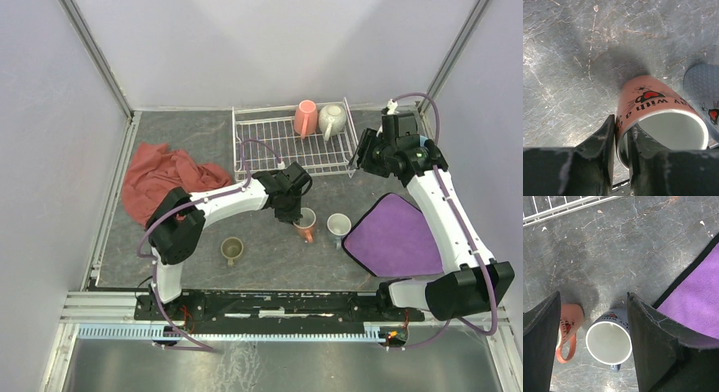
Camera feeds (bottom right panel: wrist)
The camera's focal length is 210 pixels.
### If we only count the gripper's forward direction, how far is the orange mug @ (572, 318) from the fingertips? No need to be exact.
87mm.

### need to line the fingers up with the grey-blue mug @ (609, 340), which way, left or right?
Right.

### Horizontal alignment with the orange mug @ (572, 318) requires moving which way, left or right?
Left.

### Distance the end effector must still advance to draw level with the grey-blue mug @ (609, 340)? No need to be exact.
45mm.

